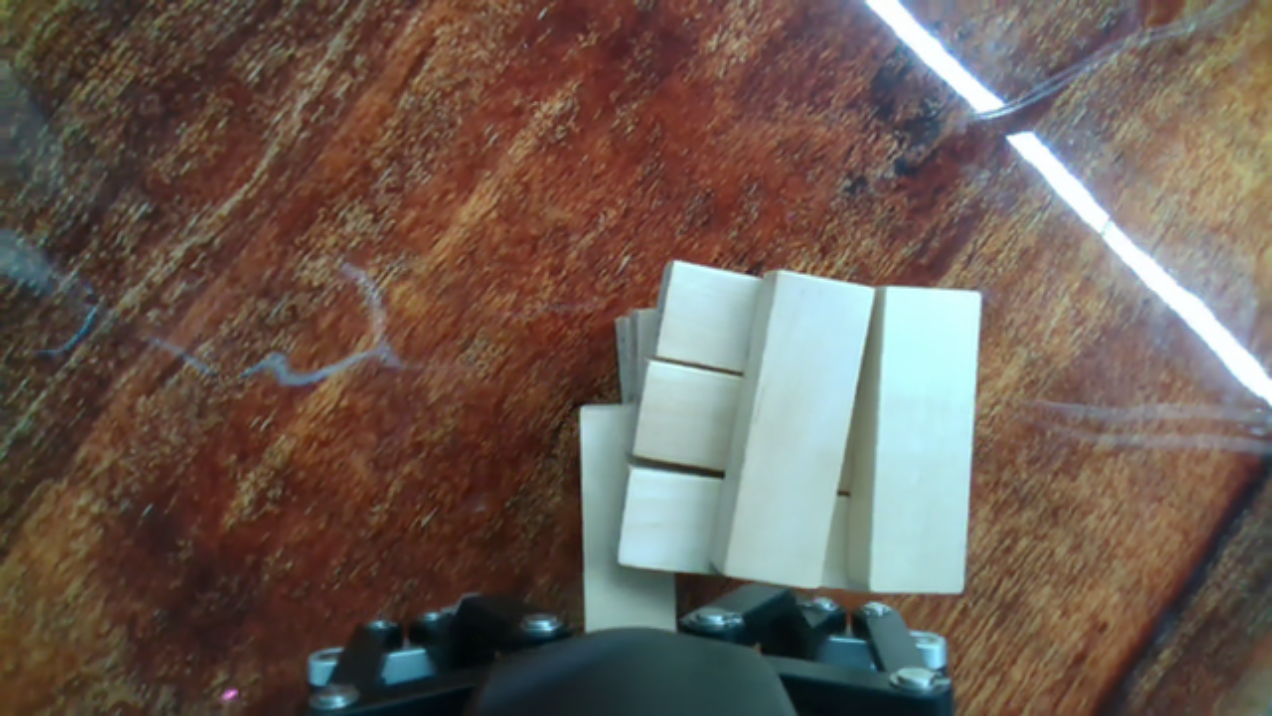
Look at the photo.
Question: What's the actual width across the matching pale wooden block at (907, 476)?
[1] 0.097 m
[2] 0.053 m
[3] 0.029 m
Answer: 3

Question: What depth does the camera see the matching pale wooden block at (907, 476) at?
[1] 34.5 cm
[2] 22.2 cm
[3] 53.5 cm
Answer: 2

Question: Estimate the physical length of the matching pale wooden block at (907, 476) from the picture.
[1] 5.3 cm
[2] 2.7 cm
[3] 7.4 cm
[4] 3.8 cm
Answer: 3

